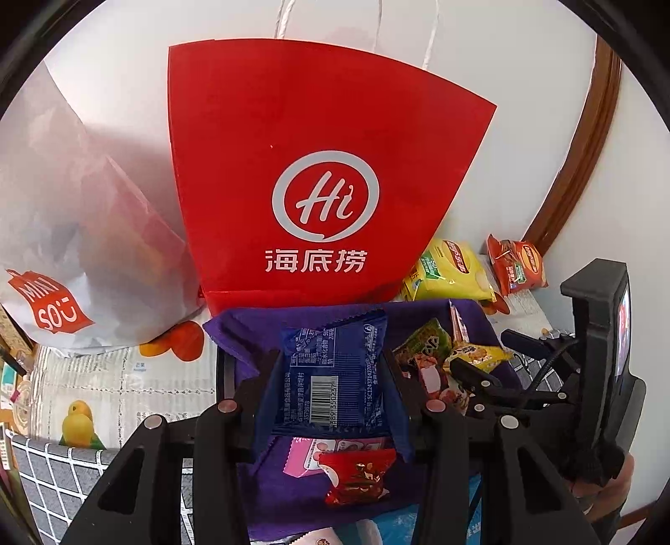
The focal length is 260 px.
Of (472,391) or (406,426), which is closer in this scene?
(406,426)

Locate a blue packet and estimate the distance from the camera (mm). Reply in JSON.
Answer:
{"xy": [333, 373], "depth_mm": 107}

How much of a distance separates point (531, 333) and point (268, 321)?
17.32 inches

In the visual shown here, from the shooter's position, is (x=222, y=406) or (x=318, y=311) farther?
(x=318, y=311)

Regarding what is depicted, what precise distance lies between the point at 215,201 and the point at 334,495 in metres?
0.241

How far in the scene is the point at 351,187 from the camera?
0.601 feet

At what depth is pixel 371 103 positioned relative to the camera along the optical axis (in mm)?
130

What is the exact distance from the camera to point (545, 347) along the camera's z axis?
0.548 feet

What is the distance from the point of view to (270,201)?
7.06 inches

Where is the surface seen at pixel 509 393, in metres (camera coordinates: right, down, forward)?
(0.123, 0.070, 0.134)

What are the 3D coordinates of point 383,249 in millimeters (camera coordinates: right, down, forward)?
(51, -40, 240)

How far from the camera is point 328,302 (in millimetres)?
284

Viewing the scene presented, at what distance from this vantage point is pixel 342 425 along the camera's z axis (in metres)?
0.098

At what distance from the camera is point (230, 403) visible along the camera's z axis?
0.248ft

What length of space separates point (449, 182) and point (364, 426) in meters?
0.194

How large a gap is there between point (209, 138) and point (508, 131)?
438 millimetres

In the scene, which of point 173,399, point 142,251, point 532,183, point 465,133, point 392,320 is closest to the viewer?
point 465,133

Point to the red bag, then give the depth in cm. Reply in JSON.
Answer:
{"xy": [318, 167], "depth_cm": 16.5}

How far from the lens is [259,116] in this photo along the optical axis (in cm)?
12.6
